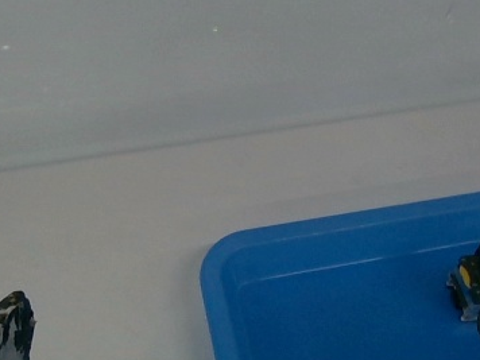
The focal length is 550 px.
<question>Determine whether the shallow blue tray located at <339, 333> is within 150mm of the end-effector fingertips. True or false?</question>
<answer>false</answer>
